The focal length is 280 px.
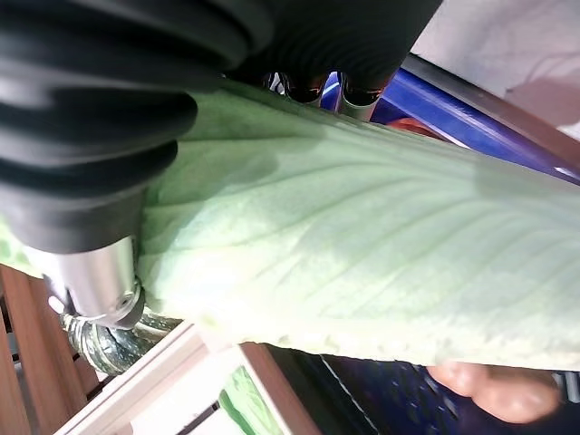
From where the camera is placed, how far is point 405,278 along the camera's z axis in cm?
8.2

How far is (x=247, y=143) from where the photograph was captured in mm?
76

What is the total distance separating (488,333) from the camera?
8.6 cm

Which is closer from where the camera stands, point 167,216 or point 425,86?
point 167,216

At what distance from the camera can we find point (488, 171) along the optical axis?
0.295 ft

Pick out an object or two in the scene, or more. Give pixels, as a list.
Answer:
- cabbage (362, 254)

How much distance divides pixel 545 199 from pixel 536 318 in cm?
3.7

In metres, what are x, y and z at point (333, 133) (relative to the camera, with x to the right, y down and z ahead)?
(0.016, -0.027, 0.081)

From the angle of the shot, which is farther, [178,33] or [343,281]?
[343,281]

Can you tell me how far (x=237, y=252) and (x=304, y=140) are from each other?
0.036 m

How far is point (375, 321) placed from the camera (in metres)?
0.085

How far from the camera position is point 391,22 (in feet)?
0.201

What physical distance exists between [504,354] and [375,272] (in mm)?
52

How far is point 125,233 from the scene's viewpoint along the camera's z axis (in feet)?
0.218

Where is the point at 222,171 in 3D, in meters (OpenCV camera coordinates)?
(-0.014, -0.016, 0.077)

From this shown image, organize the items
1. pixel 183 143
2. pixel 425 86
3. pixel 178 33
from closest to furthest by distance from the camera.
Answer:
pixel 178 33
pixel 183 143
pixel 425 86

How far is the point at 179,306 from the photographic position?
0.285 feet

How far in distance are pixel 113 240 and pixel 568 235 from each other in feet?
0.422
